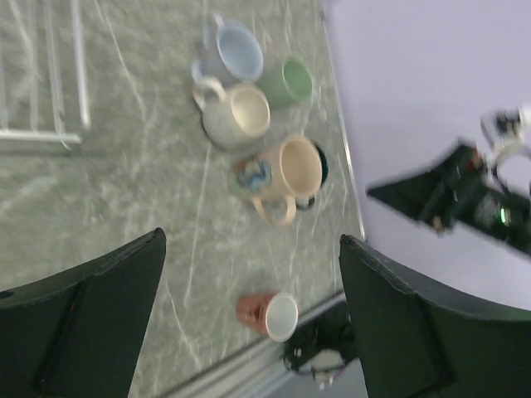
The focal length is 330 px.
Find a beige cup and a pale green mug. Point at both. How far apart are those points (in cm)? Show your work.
Beige cup: at (274, 173), depth ≈ 46.1 cm
Pale green mug: at (295, 79), depth ≈ 58.2 cm
Offset in the image plane ≈ 18.5 cm
Depth offset = 58.2 - 46.1 = 12.1 cm
Straight-line distance = sqrt(offset in the image plane^2 + depth offset^2) = sqrt(18.5^2 + 12.1^2) = 22.1 cm
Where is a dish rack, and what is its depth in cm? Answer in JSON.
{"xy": [60, 134], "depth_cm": 39.7}
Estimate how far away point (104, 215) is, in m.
0.421
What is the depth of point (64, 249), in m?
0.387
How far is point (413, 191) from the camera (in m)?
0.370
